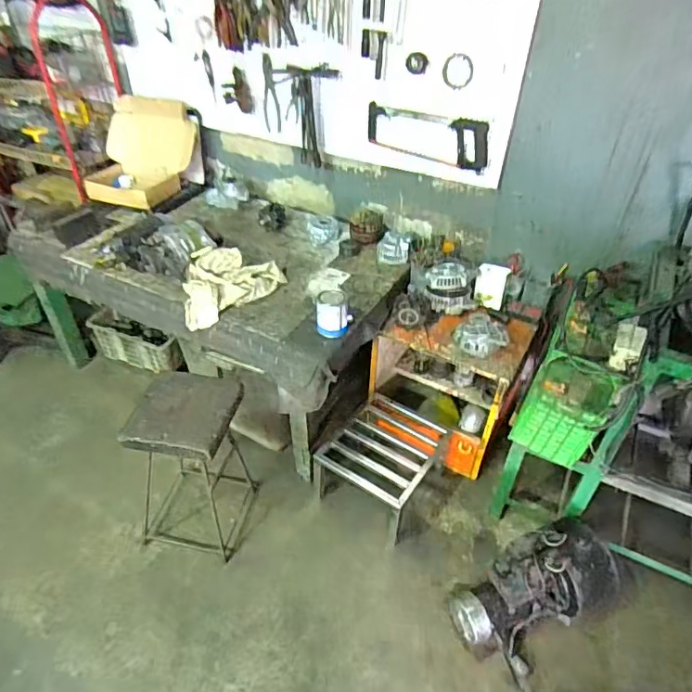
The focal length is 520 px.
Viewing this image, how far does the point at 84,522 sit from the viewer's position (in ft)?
5.433

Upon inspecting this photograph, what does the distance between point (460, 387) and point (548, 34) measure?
1047 millimetres

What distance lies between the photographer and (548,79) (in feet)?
4.564

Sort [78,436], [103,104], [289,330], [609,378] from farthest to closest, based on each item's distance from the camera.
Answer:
[103,104], [78,436], [289,330], [609,378]

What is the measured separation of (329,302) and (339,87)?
29.80 inches

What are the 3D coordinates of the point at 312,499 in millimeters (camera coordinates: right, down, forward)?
(-109, 495, 1666)

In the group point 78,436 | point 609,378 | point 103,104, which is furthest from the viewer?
point 103,104

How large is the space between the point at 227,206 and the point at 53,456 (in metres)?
1.106

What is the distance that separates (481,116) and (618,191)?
445 mm

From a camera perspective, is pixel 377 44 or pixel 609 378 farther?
pixel 377 44

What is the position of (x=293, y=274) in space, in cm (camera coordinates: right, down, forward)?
(-16.8, -23.1, 165.7)

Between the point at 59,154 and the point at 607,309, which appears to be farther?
the point at 59,154

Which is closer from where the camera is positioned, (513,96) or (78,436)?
(513,96)

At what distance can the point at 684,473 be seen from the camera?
1319 mm

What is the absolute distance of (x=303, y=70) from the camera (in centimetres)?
165.0

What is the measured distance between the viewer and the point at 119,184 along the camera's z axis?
2043 mm

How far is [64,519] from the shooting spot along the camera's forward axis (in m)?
1.648

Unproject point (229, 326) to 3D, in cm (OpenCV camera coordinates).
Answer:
(-33.0, -5.6, 146.2)

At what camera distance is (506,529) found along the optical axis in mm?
1570

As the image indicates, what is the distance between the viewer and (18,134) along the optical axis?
2.270 metres

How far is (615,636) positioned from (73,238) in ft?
6.661

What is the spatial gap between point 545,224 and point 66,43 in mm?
1847

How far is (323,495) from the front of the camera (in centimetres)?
165.1
